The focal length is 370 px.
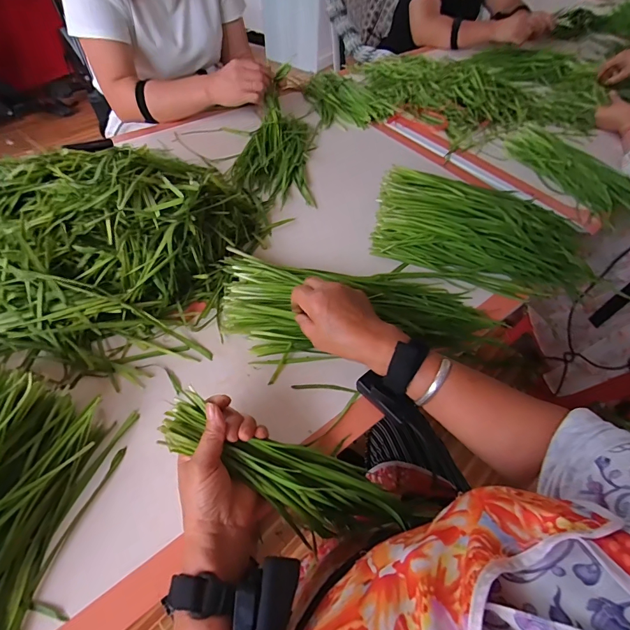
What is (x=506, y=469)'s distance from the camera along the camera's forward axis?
358 mm

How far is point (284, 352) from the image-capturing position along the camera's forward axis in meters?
0.480

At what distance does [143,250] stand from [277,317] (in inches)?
7.61

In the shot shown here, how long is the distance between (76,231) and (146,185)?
0.357ft

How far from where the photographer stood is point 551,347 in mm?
1192

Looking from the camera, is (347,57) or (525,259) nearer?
(525,259)

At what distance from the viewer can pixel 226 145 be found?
82.2 centimetres

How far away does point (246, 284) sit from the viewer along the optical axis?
1.649 feet

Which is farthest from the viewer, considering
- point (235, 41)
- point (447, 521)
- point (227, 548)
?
point (235, 41)

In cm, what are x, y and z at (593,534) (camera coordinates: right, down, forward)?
(15.6, 12.3, 21.0)

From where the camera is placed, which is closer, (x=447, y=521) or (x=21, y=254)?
(x=447, y=521)

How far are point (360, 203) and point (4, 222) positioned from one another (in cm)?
52.3

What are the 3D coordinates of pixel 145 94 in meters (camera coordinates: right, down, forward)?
(-0.370, -0.480, 0.816)

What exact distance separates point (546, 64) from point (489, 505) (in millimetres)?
1392

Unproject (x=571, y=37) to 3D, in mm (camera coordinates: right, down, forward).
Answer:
(902, -977, 1319)

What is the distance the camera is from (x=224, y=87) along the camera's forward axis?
813mm

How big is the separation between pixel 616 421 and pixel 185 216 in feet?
5.239

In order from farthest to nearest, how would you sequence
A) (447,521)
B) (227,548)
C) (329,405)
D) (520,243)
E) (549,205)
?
(549,205) > (520,243) > (329,405) > (227,548) > (447,521)

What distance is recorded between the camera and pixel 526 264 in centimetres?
58.9

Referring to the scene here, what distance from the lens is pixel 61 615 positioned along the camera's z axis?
0.313 meters

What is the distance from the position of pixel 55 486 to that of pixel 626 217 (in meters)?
0.989

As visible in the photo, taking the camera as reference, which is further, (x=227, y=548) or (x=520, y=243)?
(x=520, y=243)

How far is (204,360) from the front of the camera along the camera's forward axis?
18.60 inches
